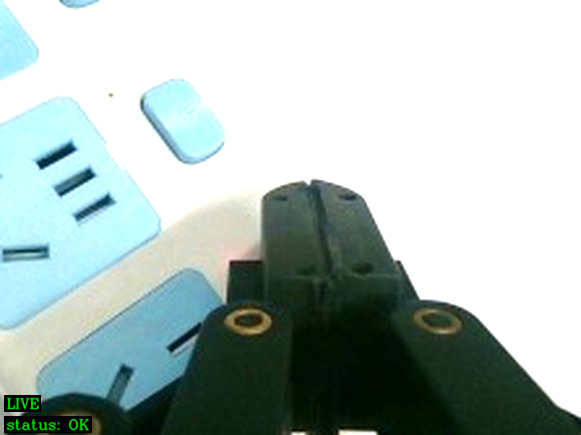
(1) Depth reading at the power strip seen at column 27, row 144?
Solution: Roughly 10.2 cm
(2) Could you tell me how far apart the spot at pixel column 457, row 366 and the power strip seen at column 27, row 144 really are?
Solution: Roughly 8.3 cm
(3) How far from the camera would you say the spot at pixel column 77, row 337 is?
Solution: Roughly 9.6 cm
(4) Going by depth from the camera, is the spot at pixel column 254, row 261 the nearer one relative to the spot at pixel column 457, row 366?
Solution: No
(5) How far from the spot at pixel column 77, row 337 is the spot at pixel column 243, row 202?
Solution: Roughly 4.0 cm
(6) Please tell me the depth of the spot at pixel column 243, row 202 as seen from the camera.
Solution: Roughly 11.3 cm
